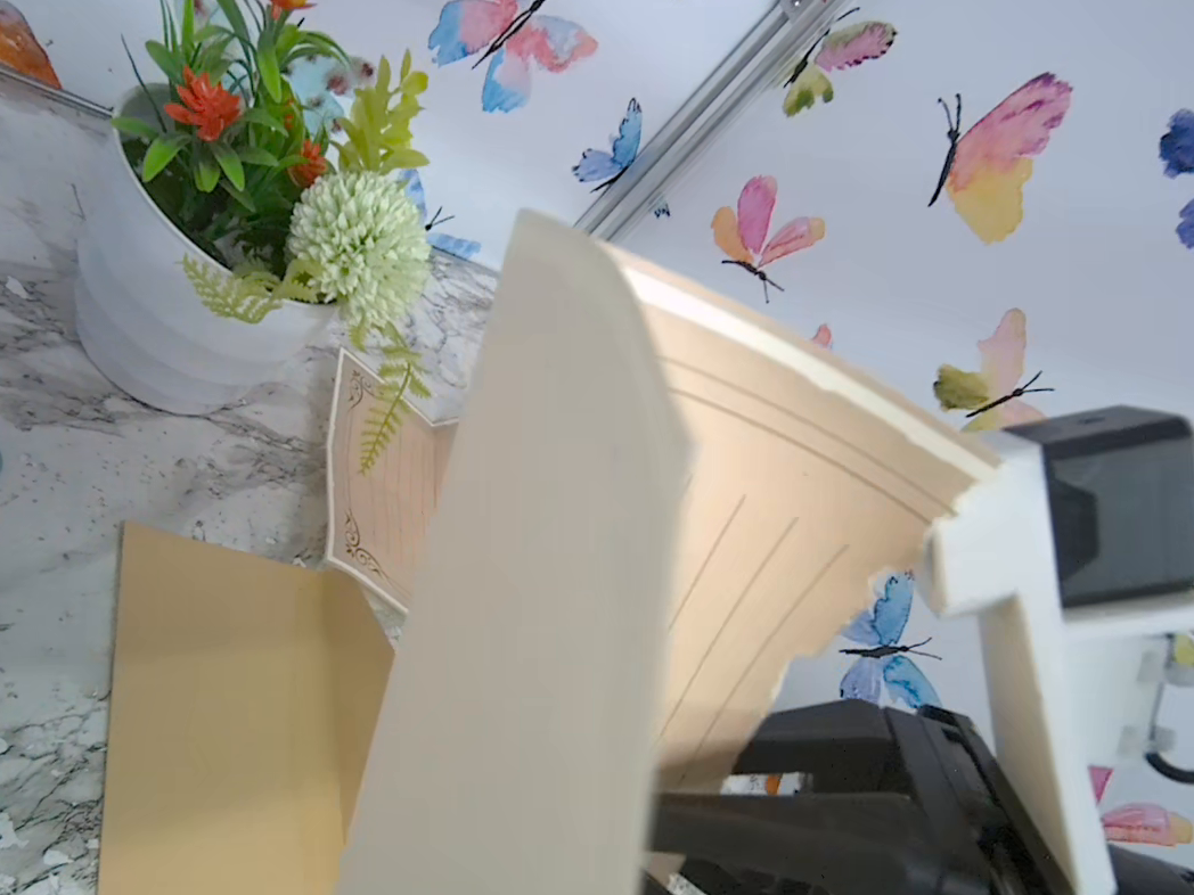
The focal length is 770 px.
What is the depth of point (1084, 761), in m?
0.14
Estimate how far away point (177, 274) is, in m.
0.35
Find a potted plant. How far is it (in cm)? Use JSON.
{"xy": [251, 233], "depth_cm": 38.8}
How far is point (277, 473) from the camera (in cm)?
48.0
